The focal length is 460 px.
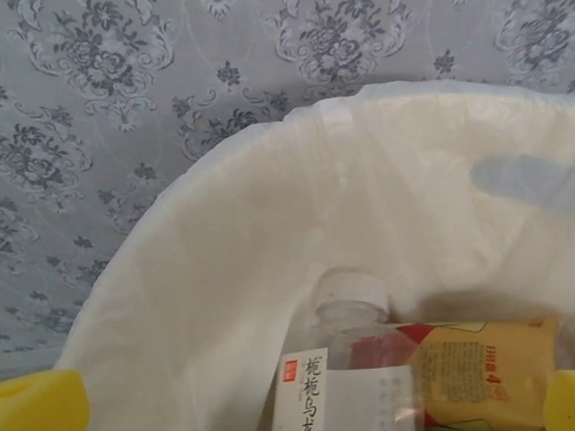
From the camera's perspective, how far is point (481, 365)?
225 millimetres

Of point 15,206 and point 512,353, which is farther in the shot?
point 15,206

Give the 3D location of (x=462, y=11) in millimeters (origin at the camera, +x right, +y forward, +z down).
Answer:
(87, 224, -101)

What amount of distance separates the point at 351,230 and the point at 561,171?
98mm

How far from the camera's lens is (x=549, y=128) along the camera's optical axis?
188 millimetres

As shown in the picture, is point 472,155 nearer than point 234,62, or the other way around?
point 472,155

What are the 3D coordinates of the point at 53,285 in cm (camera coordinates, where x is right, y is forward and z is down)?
(-18.5, 36.9, 5.5)

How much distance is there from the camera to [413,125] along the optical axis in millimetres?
193

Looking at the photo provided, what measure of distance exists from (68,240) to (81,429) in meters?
0.261

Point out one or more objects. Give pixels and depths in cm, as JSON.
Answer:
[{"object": "yellow snack wrapper", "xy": [488, 374], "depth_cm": 22.1}, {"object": "white label", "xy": [332, 423], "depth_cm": 21.3}]

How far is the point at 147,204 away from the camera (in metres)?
0.309

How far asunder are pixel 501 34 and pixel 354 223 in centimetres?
12.8

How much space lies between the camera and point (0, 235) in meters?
0.317

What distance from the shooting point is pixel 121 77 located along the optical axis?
234mm

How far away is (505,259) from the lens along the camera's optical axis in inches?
9.76

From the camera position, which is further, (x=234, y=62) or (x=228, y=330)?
(x=234, y=62)

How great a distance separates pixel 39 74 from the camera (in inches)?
8.99

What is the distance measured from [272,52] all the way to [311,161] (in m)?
0.078
